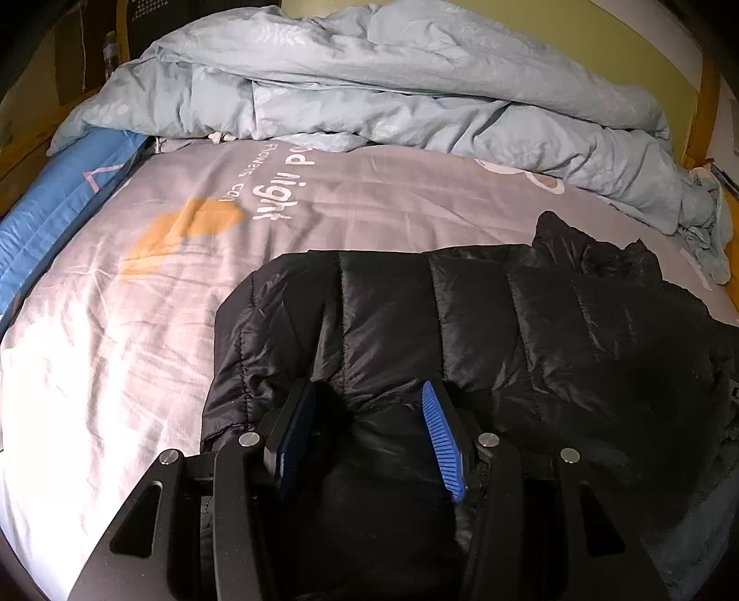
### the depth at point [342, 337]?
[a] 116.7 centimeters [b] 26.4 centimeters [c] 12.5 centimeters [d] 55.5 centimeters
[c]

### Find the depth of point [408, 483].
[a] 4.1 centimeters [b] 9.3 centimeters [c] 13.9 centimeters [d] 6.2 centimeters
[b]

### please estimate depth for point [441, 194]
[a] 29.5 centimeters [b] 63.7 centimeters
[a]

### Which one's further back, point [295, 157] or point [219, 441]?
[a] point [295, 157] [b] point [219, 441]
[a]

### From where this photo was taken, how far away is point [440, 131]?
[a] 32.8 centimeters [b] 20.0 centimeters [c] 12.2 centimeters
[a]

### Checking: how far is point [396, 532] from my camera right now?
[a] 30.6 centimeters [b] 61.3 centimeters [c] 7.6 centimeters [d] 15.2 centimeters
[c]

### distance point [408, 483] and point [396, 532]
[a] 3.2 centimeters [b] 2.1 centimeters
[b]

